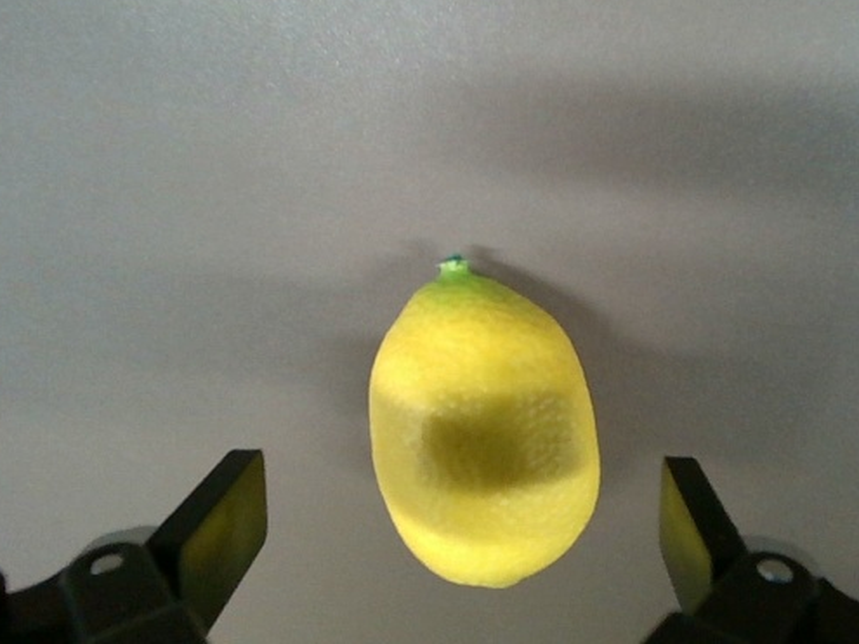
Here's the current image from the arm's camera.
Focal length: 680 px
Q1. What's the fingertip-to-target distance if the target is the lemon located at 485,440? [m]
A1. 0.014 m.

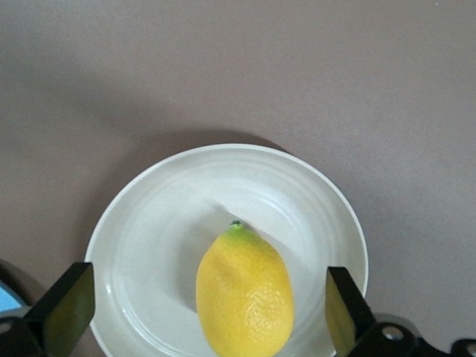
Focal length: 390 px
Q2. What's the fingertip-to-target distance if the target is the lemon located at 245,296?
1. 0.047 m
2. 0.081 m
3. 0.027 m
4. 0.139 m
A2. 2

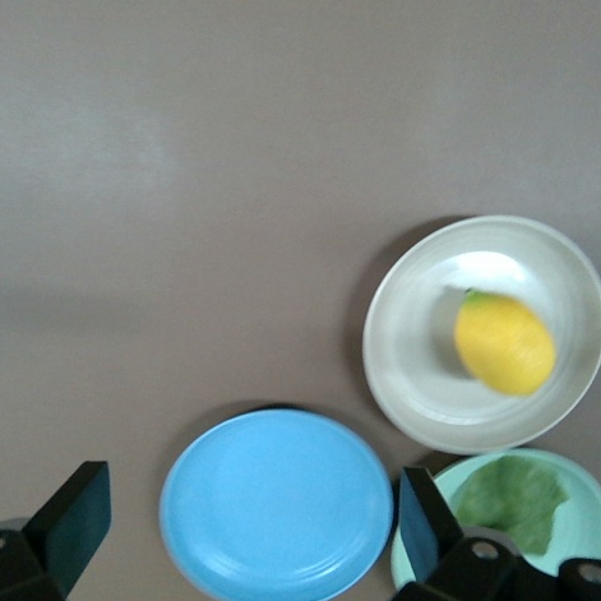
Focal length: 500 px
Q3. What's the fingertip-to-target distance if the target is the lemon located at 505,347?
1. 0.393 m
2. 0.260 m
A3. 2

